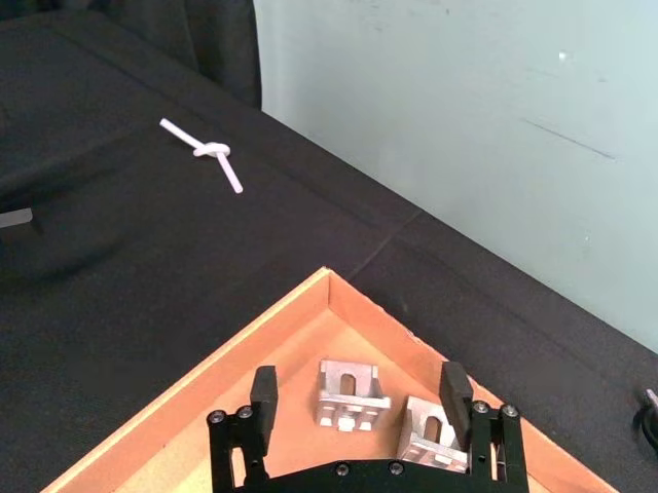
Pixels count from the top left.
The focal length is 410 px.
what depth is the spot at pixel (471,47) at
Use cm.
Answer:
54 cm.
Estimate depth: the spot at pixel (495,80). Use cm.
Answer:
54 cm.
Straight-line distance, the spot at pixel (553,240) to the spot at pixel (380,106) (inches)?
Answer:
14 in.
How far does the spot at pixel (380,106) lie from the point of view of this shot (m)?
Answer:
0.69 m.
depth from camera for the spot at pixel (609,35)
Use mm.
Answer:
434 mm.
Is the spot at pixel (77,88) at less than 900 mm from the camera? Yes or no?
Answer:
Yes.
